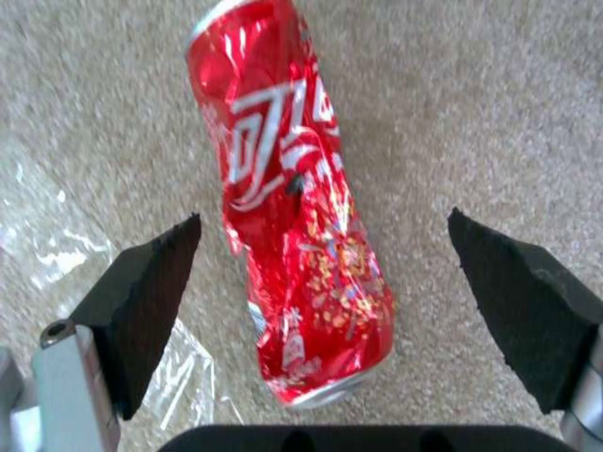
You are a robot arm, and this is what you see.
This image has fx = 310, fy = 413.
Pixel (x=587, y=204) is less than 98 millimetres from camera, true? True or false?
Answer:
false
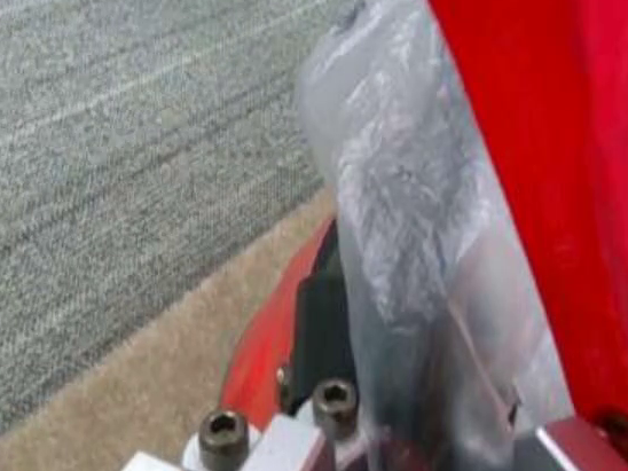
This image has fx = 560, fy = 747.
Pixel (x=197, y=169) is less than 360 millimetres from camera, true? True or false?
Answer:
false
